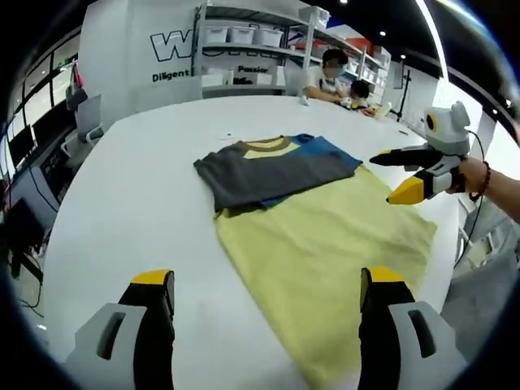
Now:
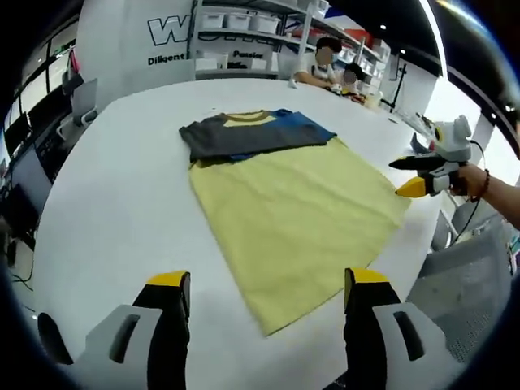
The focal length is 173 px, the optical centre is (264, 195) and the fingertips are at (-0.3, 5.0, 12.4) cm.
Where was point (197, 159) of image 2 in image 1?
[223, 208]
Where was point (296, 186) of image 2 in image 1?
[334, 231]
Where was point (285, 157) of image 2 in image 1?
[318, 196]
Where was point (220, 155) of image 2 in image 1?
[250, 202]
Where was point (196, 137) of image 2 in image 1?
[215, 174]
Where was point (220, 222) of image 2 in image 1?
[262, 290]
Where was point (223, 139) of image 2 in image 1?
[247, 177]
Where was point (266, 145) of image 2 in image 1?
[295, 184]
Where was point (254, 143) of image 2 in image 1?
[282, 181]
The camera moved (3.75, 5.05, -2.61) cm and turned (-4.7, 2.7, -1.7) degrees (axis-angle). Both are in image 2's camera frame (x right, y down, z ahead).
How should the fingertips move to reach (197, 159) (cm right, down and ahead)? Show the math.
Match in image 1: (223, 208)
Lens distortion: too large to triangulate
Depth ≈ 25.2 cm
Right of the camera ≈ -10.5 cm
Down from the camera ≈ -5.5 cm
Offset = (right, down, depth) − fingertips = (-10.5, -5.5, 25.2) − (-0.3, 5.0, 12.4) = (-10.2, -10.5, 12.8) cm
Would the fingertips close on that exact spot? no
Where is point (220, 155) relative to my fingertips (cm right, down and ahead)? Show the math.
Match in image 1: (250, 202)
Lens distortion: small
With the camera's turn undone = (250, 202) rotated by (4.7, -2.7, 1.7) degrees = (242, 187)
Parallax in y = 187 − 155 = 32 px
Pixels from centre = 187 − 195 = -8 px
Depth = (focal length × move down − pixels from centre × move ahead) / parallax = (173 × 5.05 − (-8) × (-2.61)) / 32 = (873.65 − 20.88) / 32 = 852.77 / 32 = 26.6 cm
Right of the camera ≈ -7.0 cm
Down from the camera ≈ -6.3 cm
Offset = (right, down, depth) − fingertips = (-7.0, -6.3, 26.6) − (-0.3, 5.0, 12.4) = (-6.7, -11.3, 14.2) cm
Would the fingertips close on that exact spot? no
